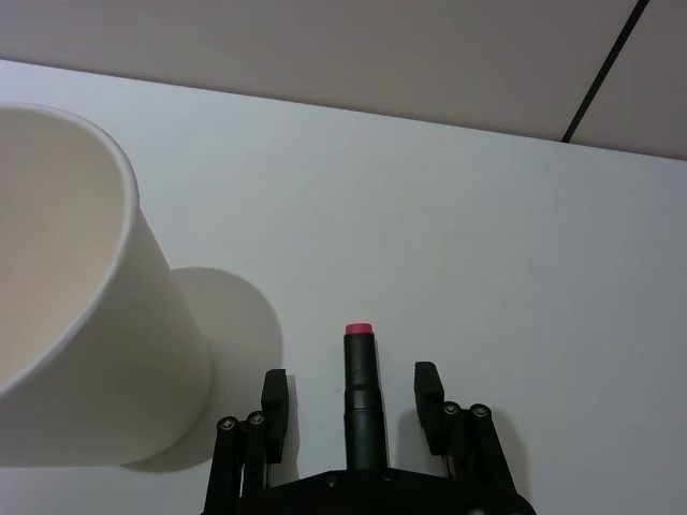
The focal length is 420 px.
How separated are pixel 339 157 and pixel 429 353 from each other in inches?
4.85

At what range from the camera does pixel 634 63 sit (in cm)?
20.4

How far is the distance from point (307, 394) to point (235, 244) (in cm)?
8.7

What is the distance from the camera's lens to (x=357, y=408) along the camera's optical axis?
164 millimetres

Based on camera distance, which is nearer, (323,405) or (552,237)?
(323,405)

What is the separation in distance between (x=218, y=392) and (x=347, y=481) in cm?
8.7

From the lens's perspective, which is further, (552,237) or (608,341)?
(552,237)

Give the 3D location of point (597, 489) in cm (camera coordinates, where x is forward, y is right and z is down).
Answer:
(16.0, 9.8, 8.9)

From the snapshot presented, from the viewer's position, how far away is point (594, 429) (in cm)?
17.1

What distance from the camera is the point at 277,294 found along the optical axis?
20.6 centimetres

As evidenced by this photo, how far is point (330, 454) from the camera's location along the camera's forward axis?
16.8cm

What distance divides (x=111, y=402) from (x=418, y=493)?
8.2 centimetres

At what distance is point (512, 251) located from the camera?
0.705 ft

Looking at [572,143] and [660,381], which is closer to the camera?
[660,381]

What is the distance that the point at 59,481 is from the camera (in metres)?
0.165

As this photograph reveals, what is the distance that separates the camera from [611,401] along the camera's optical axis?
176mm

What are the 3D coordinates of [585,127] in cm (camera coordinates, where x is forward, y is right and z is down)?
(24.1, 14.1, -7.5)

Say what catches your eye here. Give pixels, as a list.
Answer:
- cup (75, 323)
